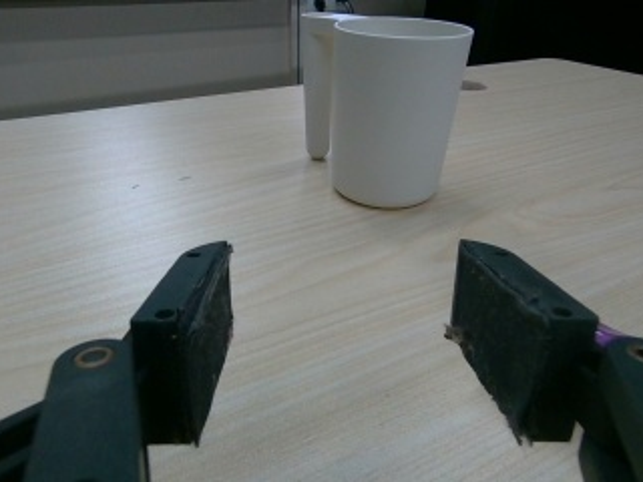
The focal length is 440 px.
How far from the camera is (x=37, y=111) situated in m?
1.364

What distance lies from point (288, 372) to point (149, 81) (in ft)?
5.052

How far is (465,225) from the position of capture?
249mm

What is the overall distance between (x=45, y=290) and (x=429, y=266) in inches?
7.01

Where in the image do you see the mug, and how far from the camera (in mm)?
(396,107), 225 mm

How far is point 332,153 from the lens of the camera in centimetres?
26.9

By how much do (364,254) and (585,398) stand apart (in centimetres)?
15.7

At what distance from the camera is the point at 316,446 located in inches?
5.29

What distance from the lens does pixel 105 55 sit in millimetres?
1360

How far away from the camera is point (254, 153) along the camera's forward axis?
0.333m

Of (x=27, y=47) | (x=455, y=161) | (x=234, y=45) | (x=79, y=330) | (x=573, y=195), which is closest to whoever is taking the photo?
(x=79, y=330)

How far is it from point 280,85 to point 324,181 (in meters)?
1.485

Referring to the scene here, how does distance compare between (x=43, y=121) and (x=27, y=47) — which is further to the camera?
(x=27, y=47)

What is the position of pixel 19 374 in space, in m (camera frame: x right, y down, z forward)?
(-0.108, 0.048, 0.152)

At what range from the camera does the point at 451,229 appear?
245mm

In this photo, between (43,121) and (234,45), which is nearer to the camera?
(43,121)

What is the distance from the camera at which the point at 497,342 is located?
0.084 m

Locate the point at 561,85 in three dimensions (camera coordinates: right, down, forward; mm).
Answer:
(291, -189, 534)
